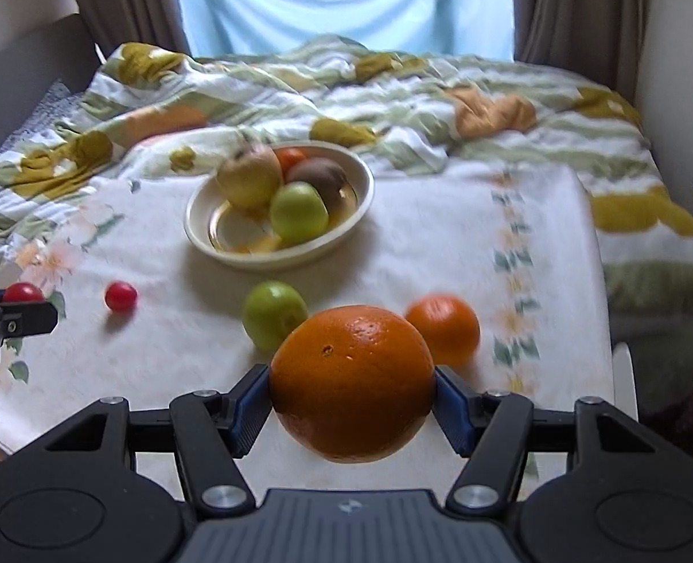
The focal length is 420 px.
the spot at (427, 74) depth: 106.0 cm
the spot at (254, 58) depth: 134.5 cm
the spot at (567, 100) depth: 90.6 cm
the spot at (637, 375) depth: 53.6 cm
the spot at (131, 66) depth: 107.2 cm
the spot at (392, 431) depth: 11.6 cm
